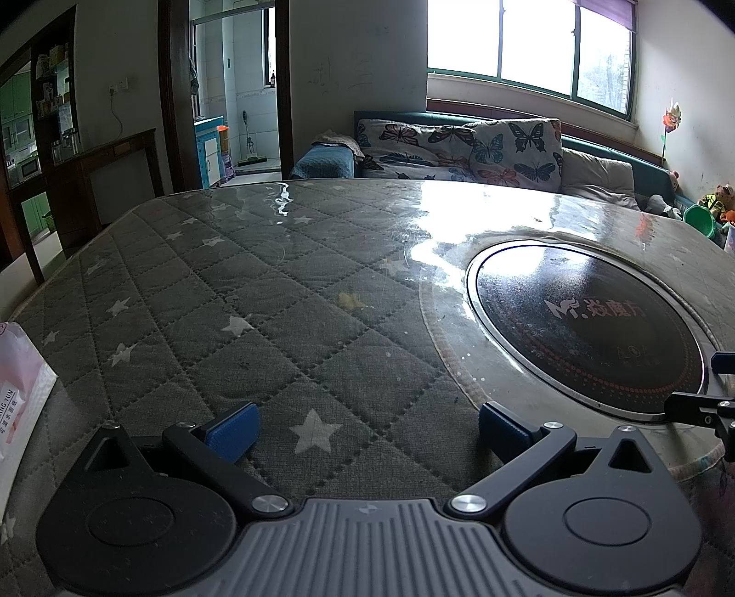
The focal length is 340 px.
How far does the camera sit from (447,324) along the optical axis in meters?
0.226

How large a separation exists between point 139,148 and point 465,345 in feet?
7.807

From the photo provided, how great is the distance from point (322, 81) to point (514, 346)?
203.9cm

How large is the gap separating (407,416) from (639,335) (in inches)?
8.67

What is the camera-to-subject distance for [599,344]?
0.215m

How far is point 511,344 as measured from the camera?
0.703ft

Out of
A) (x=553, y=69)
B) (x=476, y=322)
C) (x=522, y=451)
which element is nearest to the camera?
(x=522, y=451)

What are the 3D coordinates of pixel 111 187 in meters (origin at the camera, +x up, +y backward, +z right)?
(0.986, -1.761, -1.823)

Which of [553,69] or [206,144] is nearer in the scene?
[553,69]

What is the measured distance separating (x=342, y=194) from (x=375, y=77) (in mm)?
1709

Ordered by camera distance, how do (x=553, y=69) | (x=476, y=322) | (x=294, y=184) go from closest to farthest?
(x=476, y=322)
(x=294, y=184)
(x=553, y=69)

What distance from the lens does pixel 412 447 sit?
150mm

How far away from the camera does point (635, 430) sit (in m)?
0.079

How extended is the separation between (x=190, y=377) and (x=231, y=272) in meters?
0.124

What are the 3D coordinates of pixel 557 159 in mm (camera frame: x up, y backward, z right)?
(975, -1602, 1094)

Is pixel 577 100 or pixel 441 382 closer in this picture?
pixel 441 382

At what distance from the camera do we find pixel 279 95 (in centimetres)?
164.8

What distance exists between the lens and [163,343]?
0.200m

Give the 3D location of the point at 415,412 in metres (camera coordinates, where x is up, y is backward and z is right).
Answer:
(-0.043, -0.167, 0.023)

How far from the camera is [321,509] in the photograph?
2.37 inches

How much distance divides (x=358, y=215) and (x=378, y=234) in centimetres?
5.9

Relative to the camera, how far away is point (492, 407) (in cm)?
14.3

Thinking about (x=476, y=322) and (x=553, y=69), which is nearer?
(x=476, y=322)
